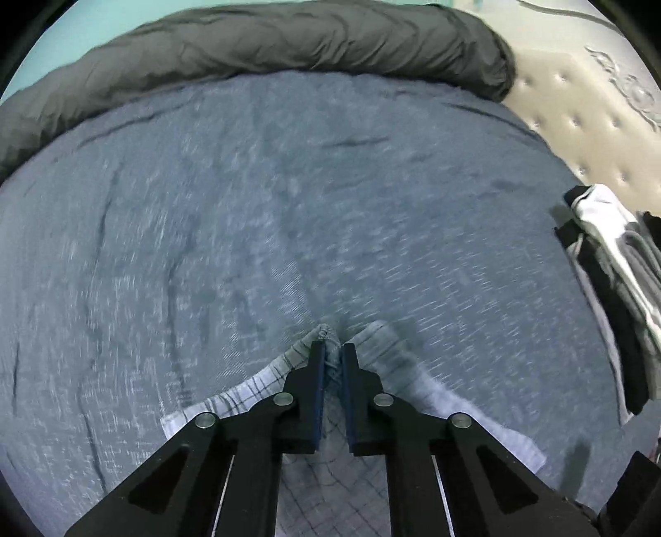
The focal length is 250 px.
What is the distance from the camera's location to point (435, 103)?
16.82 inches

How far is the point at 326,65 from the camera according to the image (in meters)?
0.41

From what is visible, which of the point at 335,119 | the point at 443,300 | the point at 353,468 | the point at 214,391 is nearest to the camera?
the point at 353,468

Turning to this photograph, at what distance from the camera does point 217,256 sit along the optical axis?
0.636 feet

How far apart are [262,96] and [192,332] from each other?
1.311ft

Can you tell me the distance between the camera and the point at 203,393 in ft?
0.47

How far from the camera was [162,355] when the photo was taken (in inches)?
5.86

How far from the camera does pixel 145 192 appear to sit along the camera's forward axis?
21.7 cm

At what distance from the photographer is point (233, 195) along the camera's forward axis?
0.747ft

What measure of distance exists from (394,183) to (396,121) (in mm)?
177

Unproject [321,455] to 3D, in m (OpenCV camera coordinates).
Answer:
(-0.006, 0.103, 0.125)

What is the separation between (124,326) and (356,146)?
0.32m

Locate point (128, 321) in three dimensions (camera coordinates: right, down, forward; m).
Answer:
(-0.162, 0.033, 0.154)

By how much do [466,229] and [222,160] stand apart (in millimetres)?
291

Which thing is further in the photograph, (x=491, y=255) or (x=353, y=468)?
(x=491, y=255)

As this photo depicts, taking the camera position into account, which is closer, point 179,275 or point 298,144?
point 179,275

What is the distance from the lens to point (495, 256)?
24.3cm

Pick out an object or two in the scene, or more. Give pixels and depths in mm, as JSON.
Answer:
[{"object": "blue-grey bedspread", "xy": [289, 206], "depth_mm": 230}]
